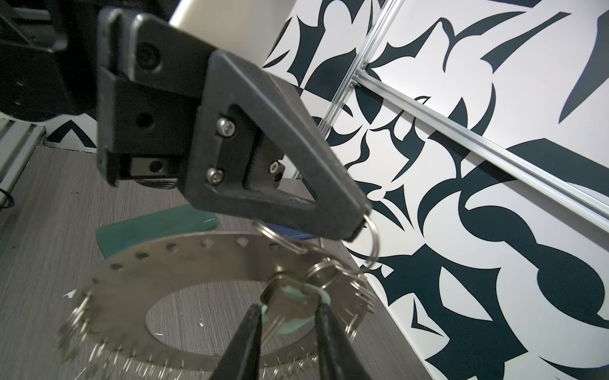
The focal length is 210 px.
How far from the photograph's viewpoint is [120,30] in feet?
0.231

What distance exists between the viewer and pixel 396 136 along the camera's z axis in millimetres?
599

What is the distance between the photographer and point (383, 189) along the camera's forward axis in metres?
0.623

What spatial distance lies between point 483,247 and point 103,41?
0.617m

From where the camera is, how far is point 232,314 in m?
0.370

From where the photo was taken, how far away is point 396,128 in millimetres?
600

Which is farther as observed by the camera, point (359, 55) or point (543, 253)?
point (359, 55)

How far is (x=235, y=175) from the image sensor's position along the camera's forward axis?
4.01 inches

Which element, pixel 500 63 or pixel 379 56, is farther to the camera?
pixel 379 56

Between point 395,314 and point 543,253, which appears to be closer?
point 543,253

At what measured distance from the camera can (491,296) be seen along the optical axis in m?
0.429

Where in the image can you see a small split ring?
(376, 241)

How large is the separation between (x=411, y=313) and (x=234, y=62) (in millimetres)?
652

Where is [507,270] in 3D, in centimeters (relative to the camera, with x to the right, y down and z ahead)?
(42.3, 14.3, 41.4)

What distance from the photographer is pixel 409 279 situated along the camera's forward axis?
1.801 feet

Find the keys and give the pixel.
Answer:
[284, 300]

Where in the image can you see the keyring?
[184,263]

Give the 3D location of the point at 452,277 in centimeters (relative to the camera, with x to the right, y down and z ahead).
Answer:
(36.6, 18.1, 48.1)

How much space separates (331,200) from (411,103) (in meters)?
0.598

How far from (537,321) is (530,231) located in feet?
0.487
